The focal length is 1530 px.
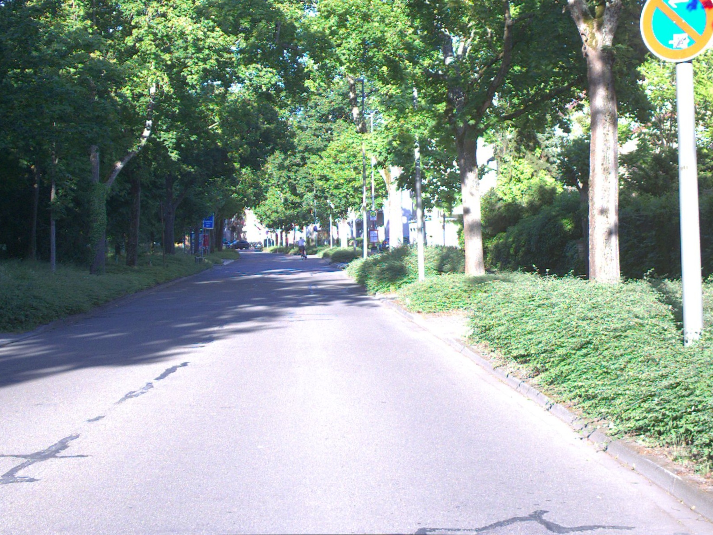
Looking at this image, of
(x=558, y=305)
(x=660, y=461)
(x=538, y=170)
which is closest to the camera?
(x=660, y=461)

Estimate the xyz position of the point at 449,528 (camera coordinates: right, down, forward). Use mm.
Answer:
(497, 1383, 8152)

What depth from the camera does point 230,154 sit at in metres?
76.3

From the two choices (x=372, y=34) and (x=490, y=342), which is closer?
(x=490, y=342)

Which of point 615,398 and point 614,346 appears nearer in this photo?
point 615,398

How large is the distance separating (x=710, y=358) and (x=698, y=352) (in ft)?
0.54

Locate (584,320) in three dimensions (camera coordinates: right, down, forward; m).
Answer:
(2.20, 0.51, 14.74)

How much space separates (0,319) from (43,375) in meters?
10.3

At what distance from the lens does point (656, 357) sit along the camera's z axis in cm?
1205

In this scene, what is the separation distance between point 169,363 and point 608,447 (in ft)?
28.1

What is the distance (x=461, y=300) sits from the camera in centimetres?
2940

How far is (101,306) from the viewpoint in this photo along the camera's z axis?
115 feet

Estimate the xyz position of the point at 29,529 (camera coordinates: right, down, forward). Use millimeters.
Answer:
(-1751, 1393, 8159)

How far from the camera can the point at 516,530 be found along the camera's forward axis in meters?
8.06

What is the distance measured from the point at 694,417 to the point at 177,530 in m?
3.60

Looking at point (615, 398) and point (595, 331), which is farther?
point (595, 331)

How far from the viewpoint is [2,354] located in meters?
21.7

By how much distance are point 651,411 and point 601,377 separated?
1817 mm

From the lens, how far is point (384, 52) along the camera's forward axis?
31.4 metres

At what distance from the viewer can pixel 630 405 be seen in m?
11.7

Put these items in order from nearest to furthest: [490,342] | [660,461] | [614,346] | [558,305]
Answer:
1. [660,461]
2. [614,346]
3. [558,305]
4. [490,342]

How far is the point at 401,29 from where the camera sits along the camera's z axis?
31.5 metres

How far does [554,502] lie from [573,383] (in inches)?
218
